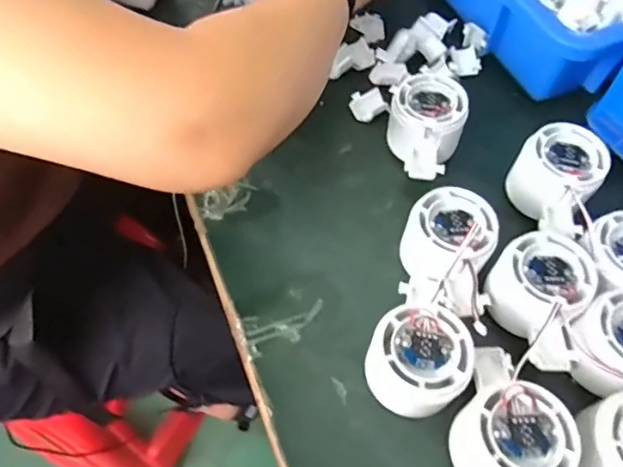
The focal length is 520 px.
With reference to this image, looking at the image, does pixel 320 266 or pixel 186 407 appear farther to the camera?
pixel 186 407

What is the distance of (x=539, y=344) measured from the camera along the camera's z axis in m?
0.325

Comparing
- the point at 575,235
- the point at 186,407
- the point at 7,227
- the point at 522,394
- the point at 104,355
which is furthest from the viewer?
the point at 186,407

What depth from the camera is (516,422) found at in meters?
0.277

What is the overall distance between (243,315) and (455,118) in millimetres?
216

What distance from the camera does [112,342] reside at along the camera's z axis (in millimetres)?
519

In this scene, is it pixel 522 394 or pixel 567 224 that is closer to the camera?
pixel 522 394

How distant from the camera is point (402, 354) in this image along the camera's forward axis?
0.297 metres

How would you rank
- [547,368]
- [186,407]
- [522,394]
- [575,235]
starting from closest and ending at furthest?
[522,394] → [547,368] → [575,235] → [186,407]

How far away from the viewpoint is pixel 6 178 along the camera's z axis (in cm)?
40.6

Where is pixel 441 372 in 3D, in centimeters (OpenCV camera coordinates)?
(7.4, 7.9, 29.3)

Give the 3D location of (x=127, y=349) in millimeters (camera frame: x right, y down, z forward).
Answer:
(-184, 116, 515)

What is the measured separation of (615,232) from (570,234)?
3.3cm

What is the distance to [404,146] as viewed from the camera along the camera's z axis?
1.309 ft

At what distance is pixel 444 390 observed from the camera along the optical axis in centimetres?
28.9

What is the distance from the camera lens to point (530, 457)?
268 millimetres

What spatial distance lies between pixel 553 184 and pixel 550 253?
0.065 m

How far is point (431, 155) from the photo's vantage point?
0.397 m

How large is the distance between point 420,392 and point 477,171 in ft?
0.699

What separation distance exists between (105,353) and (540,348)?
15.96 inches

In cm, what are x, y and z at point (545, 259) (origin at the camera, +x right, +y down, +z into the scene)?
(15.0, 1.7, 33.0)

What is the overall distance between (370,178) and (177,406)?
58.5cm

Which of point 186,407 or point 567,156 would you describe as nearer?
point 567,156
